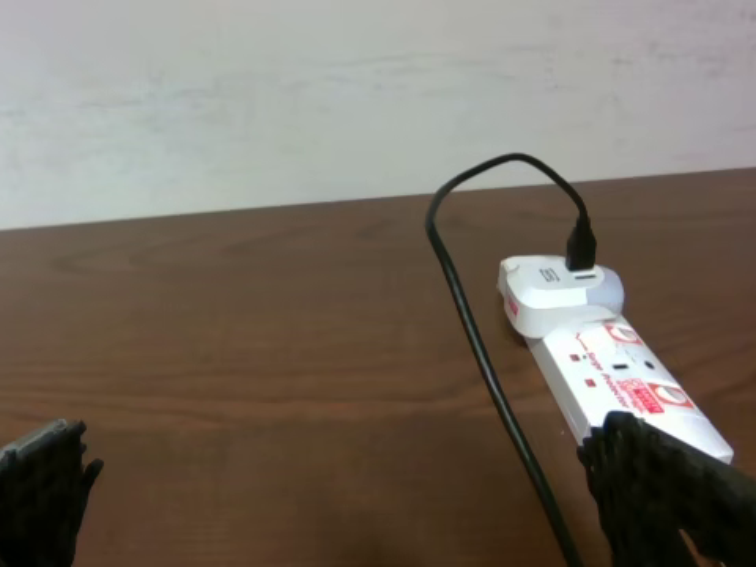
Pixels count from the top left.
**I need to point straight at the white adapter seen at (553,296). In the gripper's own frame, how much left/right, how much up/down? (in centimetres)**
Right by 14.4 cm, down by 7.4 cm.

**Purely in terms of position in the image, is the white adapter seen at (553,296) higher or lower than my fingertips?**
Higher.

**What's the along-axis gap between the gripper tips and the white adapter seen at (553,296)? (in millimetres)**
222 mm.

